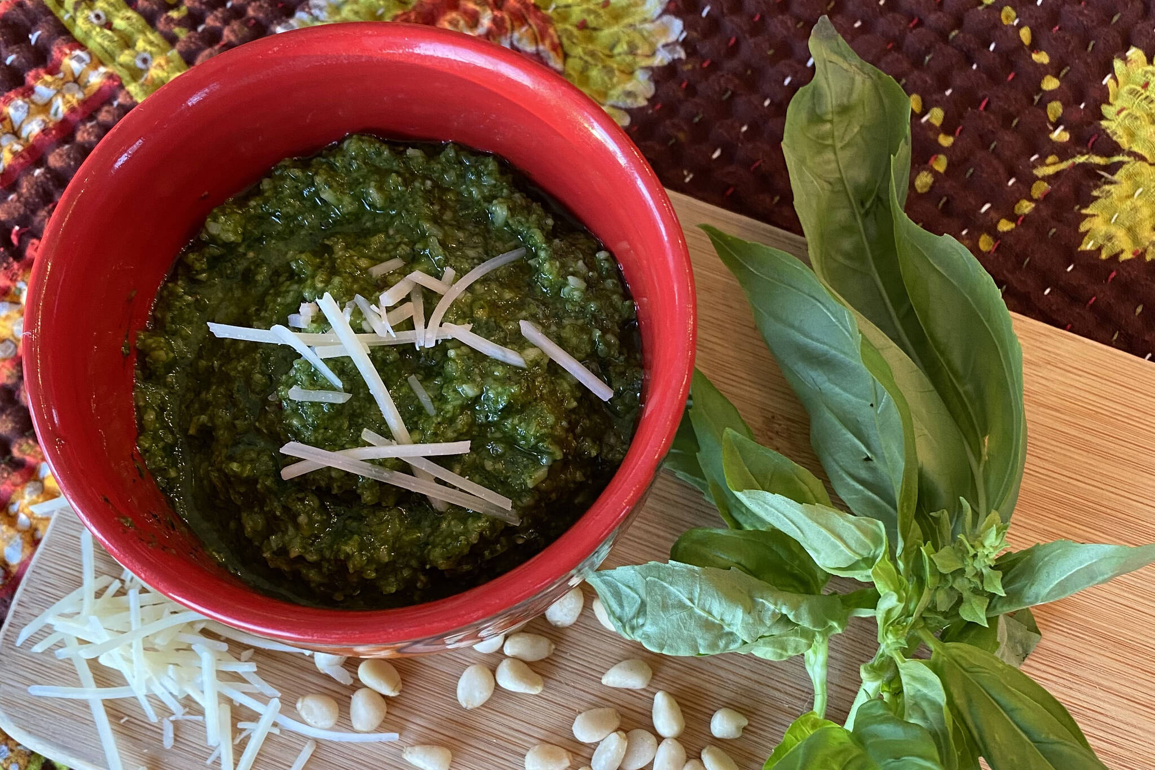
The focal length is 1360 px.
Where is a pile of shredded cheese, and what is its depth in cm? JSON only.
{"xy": [378, 387], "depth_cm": 25.6}
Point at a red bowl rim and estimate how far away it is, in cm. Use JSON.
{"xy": [458, 604], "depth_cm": 23.9}
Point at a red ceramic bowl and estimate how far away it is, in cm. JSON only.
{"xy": [231, 157], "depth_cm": 27.2}
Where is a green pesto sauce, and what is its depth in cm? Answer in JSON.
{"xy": [464, 386], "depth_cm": 25.7}
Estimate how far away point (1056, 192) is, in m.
0.34
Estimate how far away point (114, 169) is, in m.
0.25
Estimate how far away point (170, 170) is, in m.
0.26
